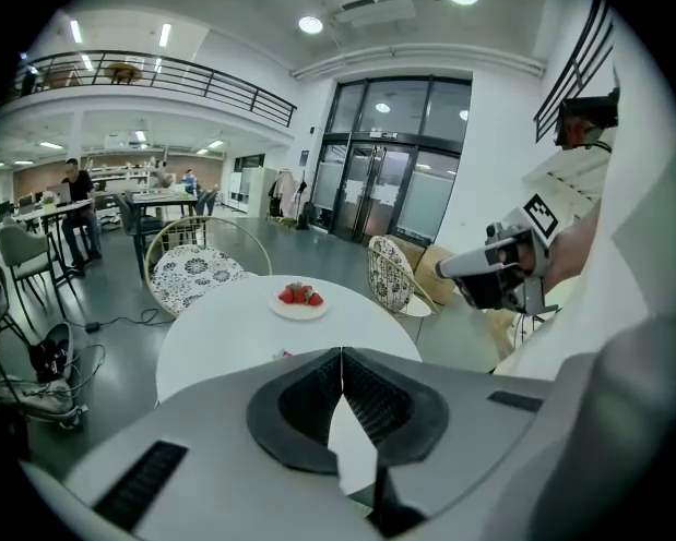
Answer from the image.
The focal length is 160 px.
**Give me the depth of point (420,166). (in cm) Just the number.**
287.4

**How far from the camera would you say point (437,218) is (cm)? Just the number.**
299.3

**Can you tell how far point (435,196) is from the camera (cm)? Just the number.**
290.5

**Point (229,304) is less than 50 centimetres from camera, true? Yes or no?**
Yes

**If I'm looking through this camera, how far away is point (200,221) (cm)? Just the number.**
140.7

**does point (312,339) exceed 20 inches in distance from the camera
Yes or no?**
No

